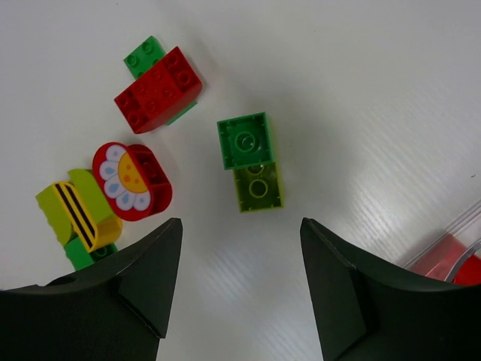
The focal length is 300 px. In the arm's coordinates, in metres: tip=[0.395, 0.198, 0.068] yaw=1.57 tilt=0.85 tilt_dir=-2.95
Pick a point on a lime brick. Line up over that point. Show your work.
Lime brick: pixel (258, 186)
Spot straight below the gripper: (259, 212)
Gap right in the picture ~ -0.001 m
Gap up in the picture ~ 0.018 m
Picture right, in the arm's axes = (cos(yaw), sin(yaw)) = (cos(1.57), sin(1.57)) = (0.001, 1.000)
Picture up, in the arm's axes = (-sin(yaw), cos(yaw)) = (-1.000, 0.001)
Move = gap right * picture right + gap up * picture up = -0.001 * (0.001, 1.000) + 0.018 * (-1.000, 0.001) = (-0.018, -0.001) m
Goal = tip + move = (0.395, 0.198) + (-0.018, -0.001) = (0.377, 0.197) m
Distance to move = sqrt((-0.018)**2 + (-0.001)**2) = 0.018 m
Already lined up (within 0.02 m)? 0.018 < 0.02, so yes
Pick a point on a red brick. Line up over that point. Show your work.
Red brick: pixel (157, 90)
Spot straight below the gripper: (259, 212)
Gap right in the picture ~ -0.072 m
Gap up in the picture ~ 0.088 m
Picture right, in the arm's axes = (cos(yaw), sin(yaw)) = (cos(1.57), sin(1.57)) = (0.001, 1.000)
Picture up, in the arm's axes = (-sin(yaw), cos(yaw)) = (-1.000, 0.001)
Move = gap right * picture right + gap up * picture up = -0.072 * (0.001, 1.000) + 0.088 * (-1.000, 0.001) = (-0.088, -0.072) m
Goal = tip + move = (0.395, 0.198) + (-0.088, -0.072) = (0.307, 0.126) m
Distance to move = sqrt((-0.088)**2 + (-0.072)**2) = 0.114 m
Already lined up (within 0.02 m)? 0.114 >= 0.02, so no
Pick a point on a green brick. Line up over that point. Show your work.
Green brick: pixel (246, 139)
Spot straight below the gripper: (259, 212)
Gap right in the picture ~ -0.006 m
Gap up in the picture ~ 0.049 m
Picture right, in the arm's axes = (cos(yaw), sin(yaw)) = (cos(1.57), sin(1.57)) = (0.001, 1.000)
Picture up, in the arm's axes = (-sin(yaw), cos(yaw)) = (-1.000, 0.001)
Move = gap right * picture right + gap up * picture up = -0.006 * (0.001, 1.000) + 0.049 * (-1.000, 0.001) = (-0.049, -0.006) m
Goal = tip + move = (0.395, 0.198) + (-0.049, -0.006) = (0.346, 0.192) m
Distance to move = sqrt((-0.049)**2 + (-0.006)**2) = 0.049 m
Already lined up (within 0.02 m)? 0.049 >= 0.02, so no
